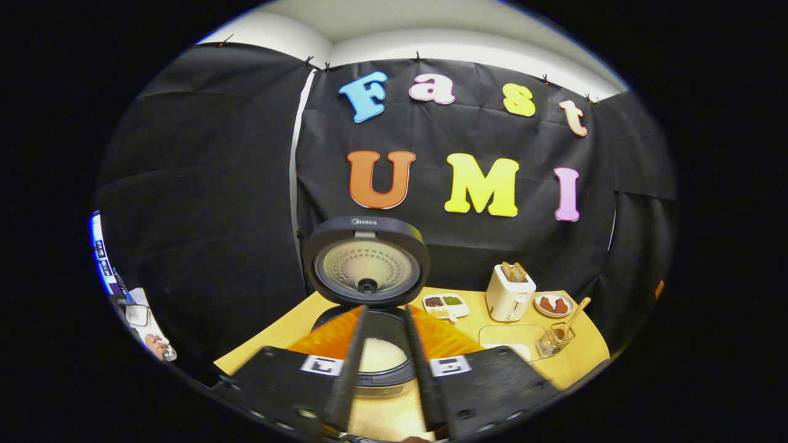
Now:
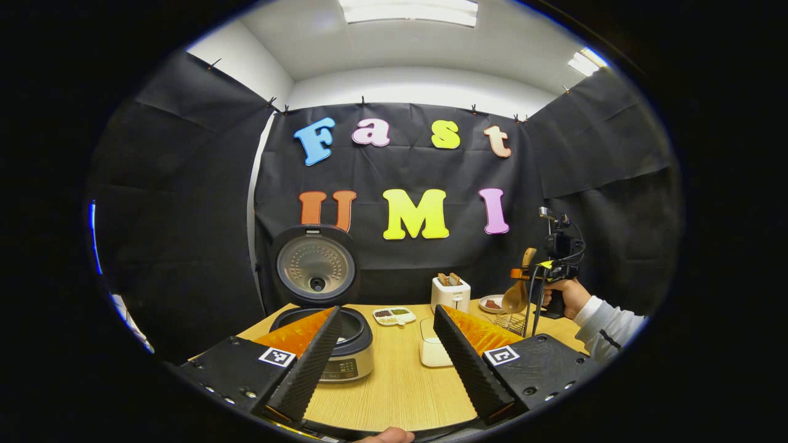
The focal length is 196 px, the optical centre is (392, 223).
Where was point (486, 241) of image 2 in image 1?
[554, 227]
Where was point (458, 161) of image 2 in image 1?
[534, 131]
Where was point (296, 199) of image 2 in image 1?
[344, 159]
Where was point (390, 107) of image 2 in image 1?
[451, 65]
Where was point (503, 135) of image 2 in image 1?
[579, 112]
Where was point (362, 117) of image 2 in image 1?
[420, 72]
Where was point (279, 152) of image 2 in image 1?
[322, 109]
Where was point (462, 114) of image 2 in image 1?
[534, 81]
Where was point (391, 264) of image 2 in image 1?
[450, 241]
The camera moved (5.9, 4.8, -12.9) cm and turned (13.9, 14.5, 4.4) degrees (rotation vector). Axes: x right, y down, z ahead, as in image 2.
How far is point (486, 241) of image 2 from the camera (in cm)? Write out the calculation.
Match in image 1: (554, 227)
Lens distortion: too large to triangulate
Depth ≈ 90.5 cm
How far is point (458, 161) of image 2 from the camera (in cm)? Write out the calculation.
Match in image 1: (534, 131)
Lens distortion: too large to triangulate
Depth ≈ 98.5 cm
